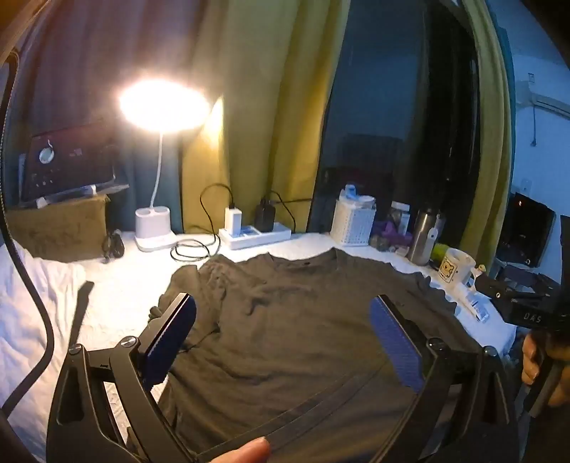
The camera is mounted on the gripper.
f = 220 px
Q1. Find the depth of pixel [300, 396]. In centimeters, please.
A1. That's 20.2 cm.

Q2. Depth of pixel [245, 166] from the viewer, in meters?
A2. Looks like 0.522 m.

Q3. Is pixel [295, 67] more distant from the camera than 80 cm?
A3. no

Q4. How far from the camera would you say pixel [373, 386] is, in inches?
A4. Depth: 8.4 in.

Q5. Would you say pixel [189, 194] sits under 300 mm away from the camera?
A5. no

